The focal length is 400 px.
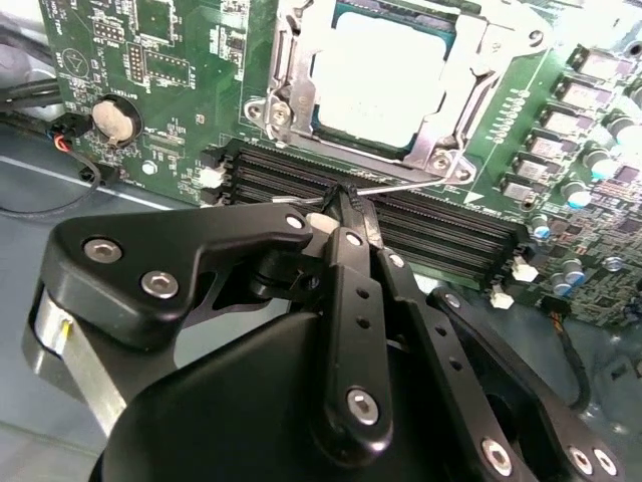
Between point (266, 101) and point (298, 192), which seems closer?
point (266, 101)

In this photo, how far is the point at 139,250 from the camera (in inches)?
3.01

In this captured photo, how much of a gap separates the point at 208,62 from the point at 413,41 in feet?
0.28

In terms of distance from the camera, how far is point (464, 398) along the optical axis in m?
0.07

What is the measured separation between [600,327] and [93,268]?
24.4 cm

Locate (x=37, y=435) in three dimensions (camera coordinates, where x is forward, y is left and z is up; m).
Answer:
(0.127, 0.091, -0.064)

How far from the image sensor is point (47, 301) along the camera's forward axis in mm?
72

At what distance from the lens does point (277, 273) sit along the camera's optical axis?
109 millimetres

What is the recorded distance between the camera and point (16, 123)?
22.7 centimetres

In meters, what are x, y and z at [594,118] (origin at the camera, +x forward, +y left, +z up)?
(0.147, -0.103, 0.045)

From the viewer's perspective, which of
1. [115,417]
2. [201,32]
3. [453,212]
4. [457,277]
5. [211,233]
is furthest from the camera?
[457,277]

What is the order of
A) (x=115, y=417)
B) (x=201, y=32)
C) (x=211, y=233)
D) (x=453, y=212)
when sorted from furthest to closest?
(x=453, y=212)
(x=201, y=32)
(x=211, y=233)
(x=115, y=417)

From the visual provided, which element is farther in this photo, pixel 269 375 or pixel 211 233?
pixel 211 233

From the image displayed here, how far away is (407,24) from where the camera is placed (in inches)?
5.31

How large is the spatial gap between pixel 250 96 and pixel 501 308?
164mm

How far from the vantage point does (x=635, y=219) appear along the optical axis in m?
0.17

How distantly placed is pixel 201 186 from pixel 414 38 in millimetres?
126

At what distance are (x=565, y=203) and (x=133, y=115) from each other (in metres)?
0.20

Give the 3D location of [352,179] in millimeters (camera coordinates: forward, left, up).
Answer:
(185, -15, 27)

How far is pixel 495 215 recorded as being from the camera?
183 mm

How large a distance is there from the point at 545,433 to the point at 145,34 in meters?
0.19

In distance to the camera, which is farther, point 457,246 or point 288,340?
point 457,246

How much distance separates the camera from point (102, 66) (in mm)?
177
